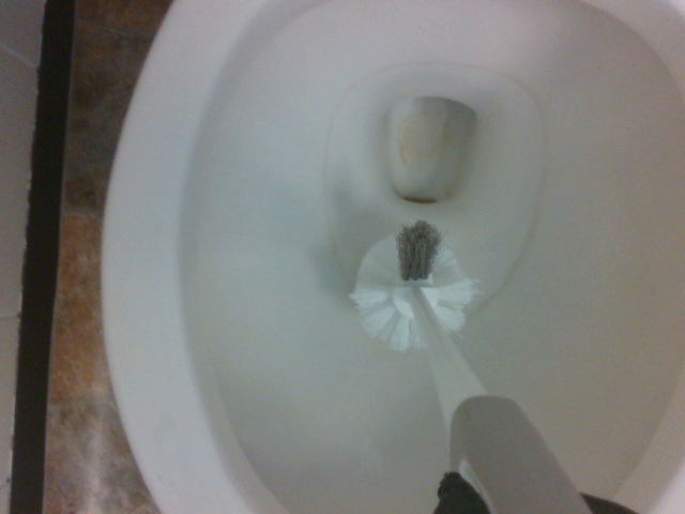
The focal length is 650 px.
Depth-wise, which is further back, point x=641, y=189 or point x=363, y=133?
=> point x=363, y=133
depth of point x=529, y=335
In centimetres, please.
=> roughly 44.5 cm
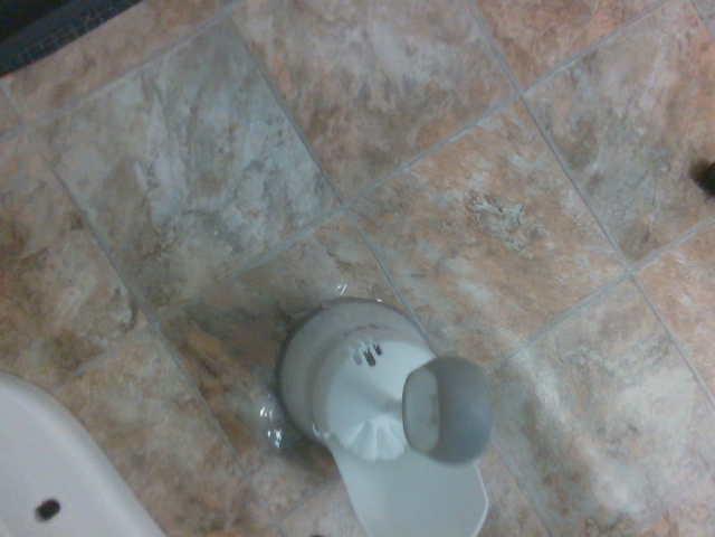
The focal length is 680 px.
depth of point x=12, y=167
In centimetres, please.
=> roughly 58.1 cm
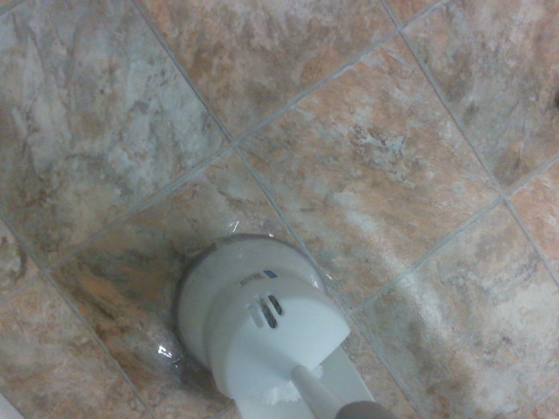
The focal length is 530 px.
depth of point x=264, y=330
In centimetres, please.
=> roughly 32.3 cm
